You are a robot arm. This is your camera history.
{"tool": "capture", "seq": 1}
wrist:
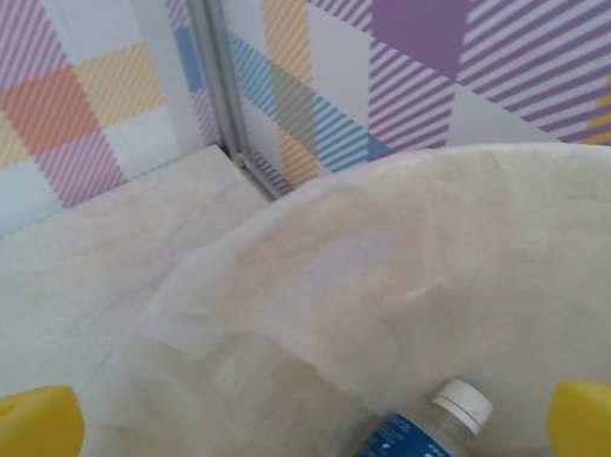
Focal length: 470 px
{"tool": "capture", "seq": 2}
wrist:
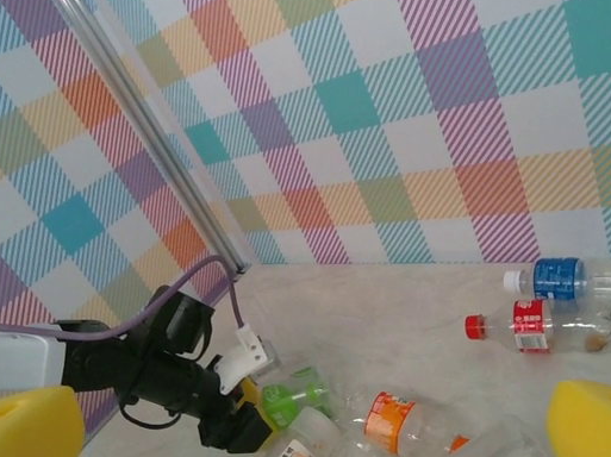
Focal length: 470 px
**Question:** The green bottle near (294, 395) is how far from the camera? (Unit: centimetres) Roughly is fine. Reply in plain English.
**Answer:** 58 cm from the camera.

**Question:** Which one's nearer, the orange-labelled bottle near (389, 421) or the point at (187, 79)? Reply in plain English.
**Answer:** The orange-labelled bottle near (389, 421) is the nearer one.

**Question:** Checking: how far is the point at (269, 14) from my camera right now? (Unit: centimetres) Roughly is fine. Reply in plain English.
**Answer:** Somewhere near 69 cm.

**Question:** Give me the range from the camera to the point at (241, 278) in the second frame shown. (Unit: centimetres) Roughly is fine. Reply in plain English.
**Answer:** It's about 105 cm away.

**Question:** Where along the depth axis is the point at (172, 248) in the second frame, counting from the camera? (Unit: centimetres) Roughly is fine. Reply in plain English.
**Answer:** The point at (172, 248) in the second frame sits about 103 cm away.

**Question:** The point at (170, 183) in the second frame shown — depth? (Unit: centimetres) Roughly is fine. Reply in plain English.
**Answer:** 103 cm.

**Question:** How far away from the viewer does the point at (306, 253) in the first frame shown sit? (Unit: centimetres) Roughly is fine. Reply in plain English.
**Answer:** Roughly 17 cm from the viewpoint.

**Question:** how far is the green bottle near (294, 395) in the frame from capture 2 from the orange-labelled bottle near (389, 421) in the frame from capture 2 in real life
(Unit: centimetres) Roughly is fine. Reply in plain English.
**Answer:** It's about 13 cm.

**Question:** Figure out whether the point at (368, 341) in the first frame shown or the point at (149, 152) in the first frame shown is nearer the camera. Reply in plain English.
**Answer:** It's the point at (368, 341) in the first frame shown.

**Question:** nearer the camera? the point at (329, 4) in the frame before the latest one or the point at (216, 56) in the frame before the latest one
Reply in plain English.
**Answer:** It looks like the point at (329, 4) in the frame before the latest one is nearer.

